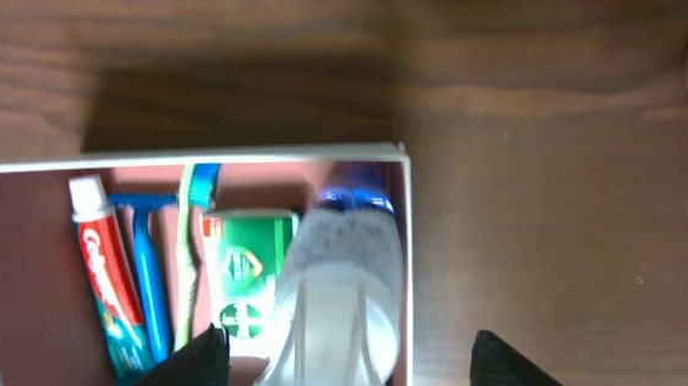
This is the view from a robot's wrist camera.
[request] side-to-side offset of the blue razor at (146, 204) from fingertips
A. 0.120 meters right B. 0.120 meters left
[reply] B. 0.120 meters left
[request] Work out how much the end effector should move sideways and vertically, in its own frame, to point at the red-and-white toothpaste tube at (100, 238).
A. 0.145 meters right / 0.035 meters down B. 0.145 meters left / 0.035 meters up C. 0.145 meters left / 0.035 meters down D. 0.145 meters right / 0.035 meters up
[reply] C. 0.145 meters left / 0.035 meters down
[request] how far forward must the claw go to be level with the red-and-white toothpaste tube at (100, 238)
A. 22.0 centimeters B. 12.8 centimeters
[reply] B. 12.8 centimeters
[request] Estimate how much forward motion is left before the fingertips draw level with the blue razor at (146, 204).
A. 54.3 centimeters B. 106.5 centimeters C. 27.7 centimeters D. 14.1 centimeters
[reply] D. 14.1 centimeters
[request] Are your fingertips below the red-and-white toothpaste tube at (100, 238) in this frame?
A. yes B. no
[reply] A. yes
